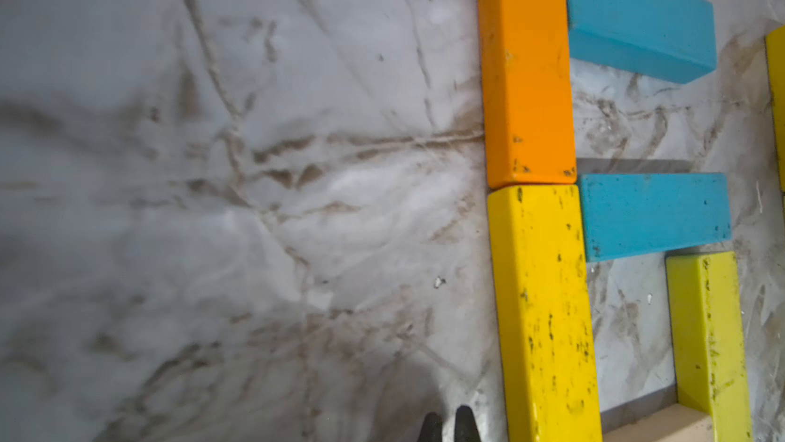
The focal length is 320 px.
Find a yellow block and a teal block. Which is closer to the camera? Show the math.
Yellow block: at (534, 215), depth ≈ 10.2 cm
Teal block: at (644, 212), depth ≈ 12.2 cm
Comparison: 10.2 < 12.2
Closer to the camera: yellow block
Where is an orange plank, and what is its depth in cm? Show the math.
Pixel: (522, 4)
Edges: (482, 72), (569, 67)
Size in pixels = sqrt((569 - 482)^2 + (72 - 67)^2) = 87 px
Physical size ≈ 3.1 cm
Depth = focal length * physical size / size in pixels = 320 * 3.1 / 87 = 11.4 cm
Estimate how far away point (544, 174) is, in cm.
10.4
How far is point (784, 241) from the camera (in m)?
0.193
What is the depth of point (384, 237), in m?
0.097
